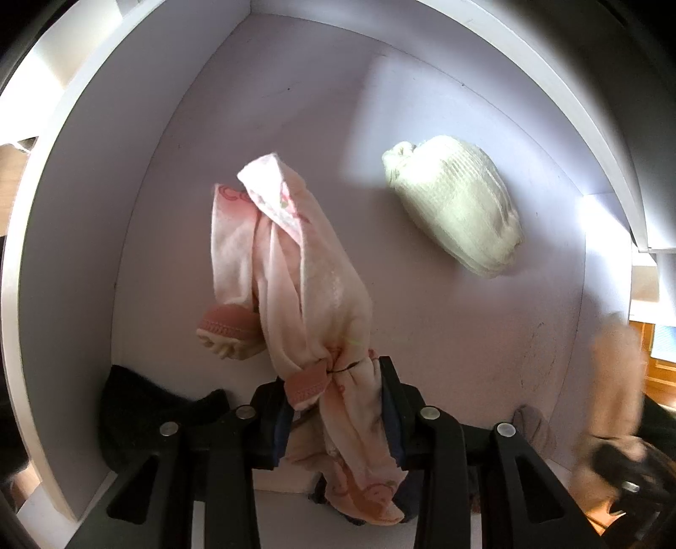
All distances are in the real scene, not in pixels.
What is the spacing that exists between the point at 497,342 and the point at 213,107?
0.855 ft

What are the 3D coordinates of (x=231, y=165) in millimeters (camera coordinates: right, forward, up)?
(-59, 127, 75)

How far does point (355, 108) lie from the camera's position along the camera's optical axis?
0.14 meters

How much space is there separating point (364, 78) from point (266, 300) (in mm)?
179

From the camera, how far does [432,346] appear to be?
162 millimetres

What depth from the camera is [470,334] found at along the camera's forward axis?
0.553 ft

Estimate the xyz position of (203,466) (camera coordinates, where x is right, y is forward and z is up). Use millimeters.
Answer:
(-39, 58, -50)

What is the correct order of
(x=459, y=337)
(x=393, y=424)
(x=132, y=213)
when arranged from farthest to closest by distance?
1. (x=459, y=337)
2. (x=132, y=213)
3. (x=393, y=424)

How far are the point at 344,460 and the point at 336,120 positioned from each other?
0.18 m

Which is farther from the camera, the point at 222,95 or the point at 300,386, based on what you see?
the point at 222,95

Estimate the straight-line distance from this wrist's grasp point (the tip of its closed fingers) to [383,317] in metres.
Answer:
0.04

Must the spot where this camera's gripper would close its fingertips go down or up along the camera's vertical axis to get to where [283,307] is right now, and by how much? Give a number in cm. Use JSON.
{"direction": "up", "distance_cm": 3.1}

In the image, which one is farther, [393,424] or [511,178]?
[511,178]

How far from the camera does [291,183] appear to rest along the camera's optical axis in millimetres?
83

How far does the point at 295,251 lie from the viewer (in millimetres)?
83

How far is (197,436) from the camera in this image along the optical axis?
2.42 inches

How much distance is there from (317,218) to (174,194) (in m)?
0.10

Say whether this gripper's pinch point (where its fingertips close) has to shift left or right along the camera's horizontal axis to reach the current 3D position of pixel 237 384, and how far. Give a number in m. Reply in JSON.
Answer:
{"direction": "left", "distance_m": 0.055}

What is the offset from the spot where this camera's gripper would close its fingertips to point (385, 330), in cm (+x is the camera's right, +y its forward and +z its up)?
(2.9, 2.4, 1.5)

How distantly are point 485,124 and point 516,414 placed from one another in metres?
0.27

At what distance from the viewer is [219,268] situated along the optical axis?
8.4 centimetres

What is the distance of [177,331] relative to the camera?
0.13 metres

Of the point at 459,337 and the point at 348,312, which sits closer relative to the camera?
the point at 348,312

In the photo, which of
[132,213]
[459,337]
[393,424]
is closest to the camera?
[393,424]

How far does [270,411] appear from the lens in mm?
74

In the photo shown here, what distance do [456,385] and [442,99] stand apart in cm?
22.6

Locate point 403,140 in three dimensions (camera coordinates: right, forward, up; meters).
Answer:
(0.045, 0.150, 0.104)
